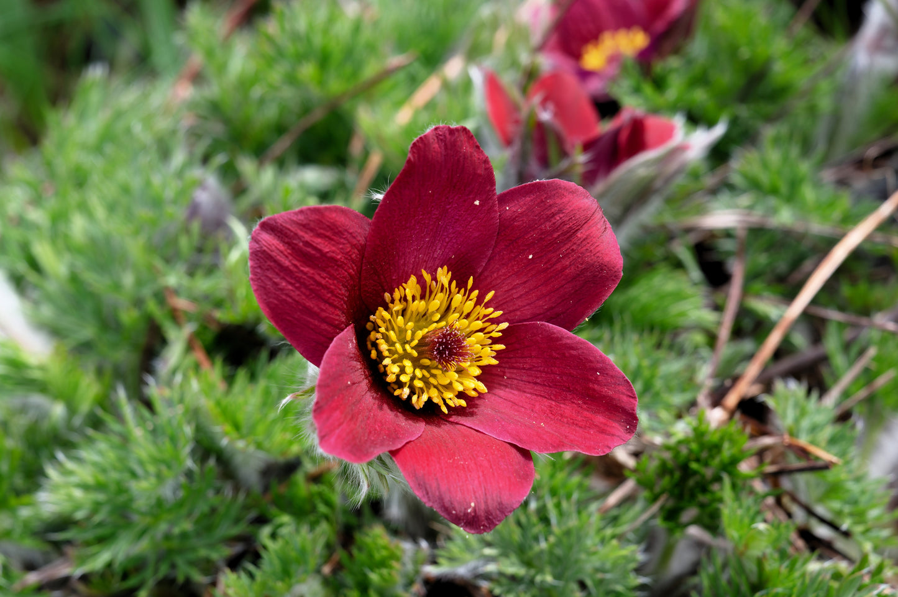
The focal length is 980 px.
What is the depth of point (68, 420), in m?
0.204
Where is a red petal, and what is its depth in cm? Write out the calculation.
Location: (552, 393)
Edges: (478, 379), (635, 407)
Span in the image = √((635 − 478)² + (407 − 379)²) = 159 px
Actual span ≈ 2.5 cm
Depth = focal length × actual span / span in the image = 980 × 2.5 / 159 = 15.4 cm
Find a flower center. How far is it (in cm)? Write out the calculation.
Location: (434, 339)
Edges: (419, 407), (446, 268)
Span in the image = √((446 − 419)² + (407 − 268)²) = 142 px
Actual span ≈ 2.3 cm
Depth = focal length × actual span / span in the image = 980 × 2.3 / 142 = 15.9 cm
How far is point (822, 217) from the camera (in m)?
0.221
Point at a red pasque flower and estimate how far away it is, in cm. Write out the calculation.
Location: (451, 324)
Edges: (318, 205), (601, 453)
Span in the image = √((601 − 318)² + (453 − 205)²) = 376 px
Actual span ≈ 5.9 cm
Depth = focal length × actual span / span in the image = 980 × 5.9 / 376 = 15.4 cm
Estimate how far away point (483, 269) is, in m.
0.160
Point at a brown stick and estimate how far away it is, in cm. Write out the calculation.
Location: (726, 318)
Edges: (704, 407), (744, 226)
Span in the image = √((744 − 704)² + (407 − 226)²) = 185 px
Actual span ≈ 4.0 cm
Depth = focal length × actual span / span in the image = 980 × 4.0 / 185 = 21.2 cm
